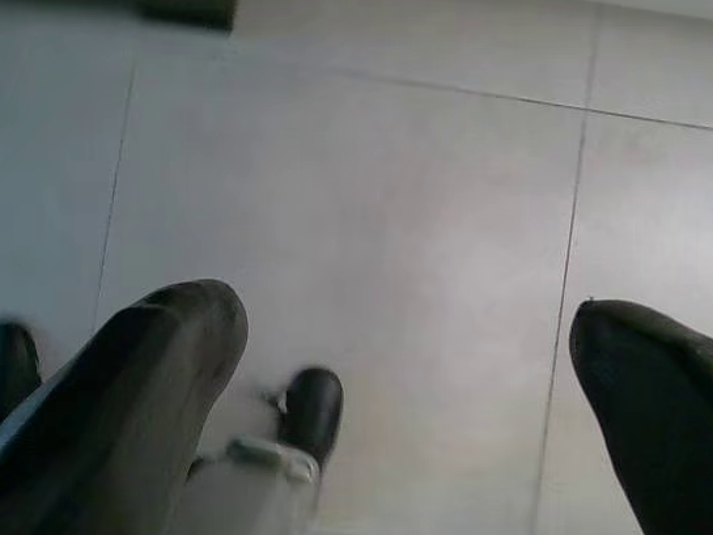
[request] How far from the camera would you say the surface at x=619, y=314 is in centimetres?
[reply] The camera sees the surface at x=619, y=314 at a depth of 8.7 centimetres.
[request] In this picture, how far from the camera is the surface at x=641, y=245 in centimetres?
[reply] The scene depth at the surface at x=641, y=245 is 65.2 centimetres.
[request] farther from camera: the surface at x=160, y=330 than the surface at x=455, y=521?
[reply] no
